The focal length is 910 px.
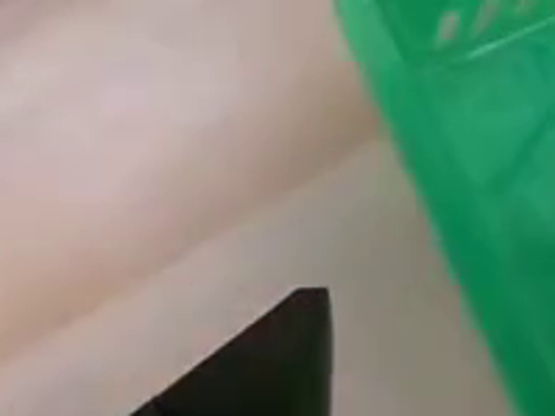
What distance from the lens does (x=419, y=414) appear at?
0.489 feet

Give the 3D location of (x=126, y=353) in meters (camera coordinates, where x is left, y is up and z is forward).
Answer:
(0.024, -0.023, 0.149)

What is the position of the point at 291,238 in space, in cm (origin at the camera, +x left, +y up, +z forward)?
(-0.3, -0.5, 14.9)

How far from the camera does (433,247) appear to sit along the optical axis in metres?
0.148

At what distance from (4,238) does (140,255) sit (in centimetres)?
2.2

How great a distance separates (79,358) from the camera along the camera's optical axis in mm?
149

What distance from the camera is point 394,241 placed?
5.84 inches

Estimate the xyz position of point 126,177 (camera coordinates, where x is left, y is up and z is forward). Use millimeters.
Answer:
(24, 5, 149)

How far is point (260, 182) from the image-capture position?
0.487 feet

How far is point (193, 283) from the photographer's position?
0.149 meters

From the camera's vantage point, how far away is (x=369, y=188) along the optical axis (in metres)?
0.148

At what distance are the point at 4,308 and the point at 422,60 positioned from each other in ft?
0.253

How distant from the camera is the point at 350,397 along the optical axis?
149mm

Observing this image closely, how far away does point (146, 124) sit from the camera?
0.149 m
